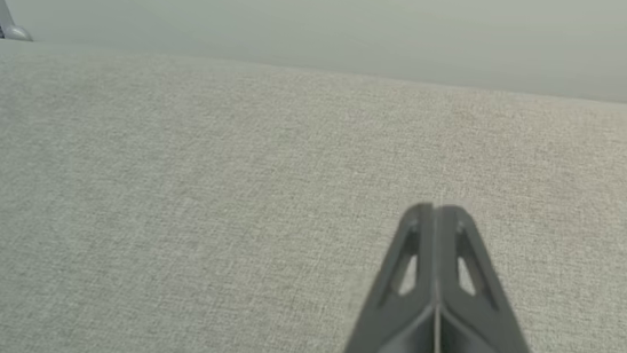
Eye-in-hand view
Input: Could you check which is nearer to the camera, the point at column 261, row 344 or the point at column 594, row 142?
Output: point at column 261, row 344
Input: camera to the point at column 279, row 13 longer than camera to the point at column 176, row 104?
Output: yes
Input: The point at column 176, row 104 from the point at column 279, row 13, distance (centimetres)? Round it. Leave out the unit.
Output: 32
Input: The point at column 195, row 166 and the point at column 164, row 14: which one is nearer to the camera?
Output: point at column 195, row 166
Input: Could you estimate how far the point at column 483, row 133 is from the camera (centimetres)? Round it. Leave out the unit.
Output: 38
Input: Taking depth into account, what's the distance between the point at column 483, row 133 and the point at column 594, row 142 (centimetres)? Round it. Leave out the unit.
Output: 8
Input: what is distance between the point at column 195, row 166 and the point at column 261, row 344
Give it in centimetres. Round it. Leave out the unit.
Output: 14
